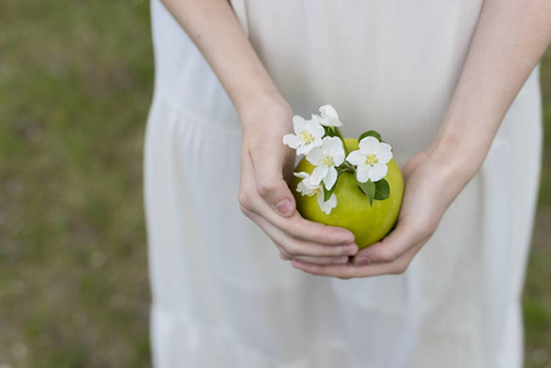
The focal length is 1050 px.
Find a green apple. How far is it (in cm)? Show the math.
Pixel: (355, 204)
Edge pixels: (293, 193), (399, 211)
Size in the image = √((399 − 293)² + (211 − 193)²) = 108 px
Actual size ≈ 7.8 cm
Depth = focal length × actual size / size in the image = 1050 × 7.8 / 108 = 75.8 cm
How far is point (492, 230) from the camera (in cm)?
95.0
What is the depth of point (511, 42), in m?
0.79
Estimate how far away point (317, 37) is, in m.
0.82
